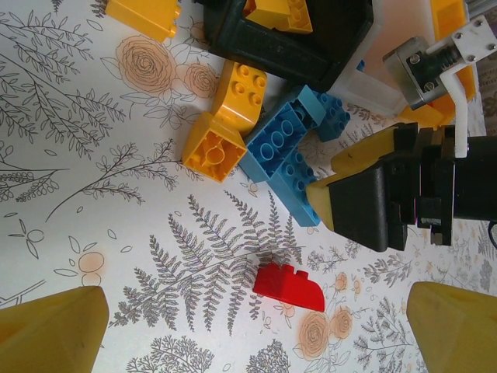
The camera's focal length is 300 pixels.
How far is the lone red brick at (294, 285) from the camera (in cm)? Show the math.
Real size: about 5.3 cm
Edges: (257, 274), (324, 295)
Apparent size = sqrt((324 - 257)^2 + (295 - 274)^2) = 70 px
Distance = focal length * real size / apparent size = 300 * 5.3 / 70 = 22.7 cm
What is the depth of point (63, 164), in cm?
16.4
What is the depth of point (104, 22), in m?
0.187
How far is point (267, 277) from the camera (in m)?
0.224
